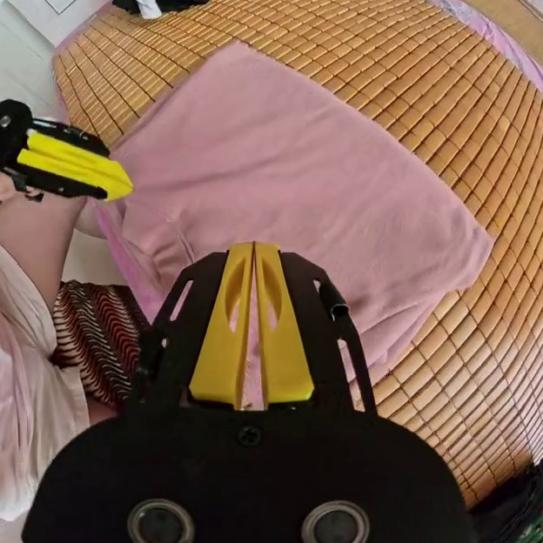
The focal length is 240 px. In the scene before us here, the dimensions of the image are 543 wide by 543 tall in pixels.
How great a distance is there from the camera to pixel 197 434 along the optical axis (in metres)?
0.05

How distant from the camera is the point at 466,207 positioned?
0.794 ft

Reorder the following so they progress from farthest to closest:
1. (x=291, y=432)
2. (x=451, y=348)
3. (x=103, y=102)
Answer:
1. (x=103, y=102)
2. (x=451, y=348)
3. (x=291, y=432)

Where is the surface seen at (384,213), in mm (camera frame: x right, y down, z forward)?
(124, -60, 248)

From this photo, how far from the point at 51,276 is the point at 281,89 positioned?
0.48 metres

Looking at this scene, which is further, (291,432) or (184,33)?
(184,33)

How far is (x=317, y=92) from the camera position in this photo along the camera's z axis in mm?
265

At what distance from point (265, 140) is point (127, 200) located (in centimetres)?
20.3

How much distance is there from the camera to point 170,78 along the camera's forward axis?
0.30 m

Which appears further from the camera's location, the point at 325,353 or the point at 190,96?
the point at 190,96

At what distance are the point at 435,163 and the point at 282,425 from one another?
0.33m

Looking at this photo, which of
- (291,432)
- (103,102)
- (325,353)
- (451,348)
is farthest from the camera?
(103,102)

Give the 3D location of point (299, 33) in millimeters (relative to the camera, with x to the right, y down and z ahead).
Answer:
(58, -395, 286)

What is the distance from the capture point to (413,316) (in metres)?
0.24

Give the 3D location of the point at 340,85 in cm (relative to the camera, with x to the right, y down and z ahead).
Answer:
(10.3, -25.6, 27.3)

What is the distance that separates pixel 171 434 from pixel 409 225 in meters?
0.28

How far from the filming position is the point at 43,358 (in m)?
0.26

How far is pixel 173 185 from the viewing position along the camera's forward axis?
0.921 feet

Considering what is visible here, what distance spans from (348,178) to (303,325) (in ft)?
0.73

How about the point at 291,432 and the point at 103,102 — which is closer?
the point at 291,432

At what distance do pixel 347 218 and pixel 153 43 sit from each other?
0.52m

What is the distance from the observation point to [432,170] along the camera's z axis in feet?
0.80

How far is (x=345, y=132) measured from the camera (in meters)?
0.26
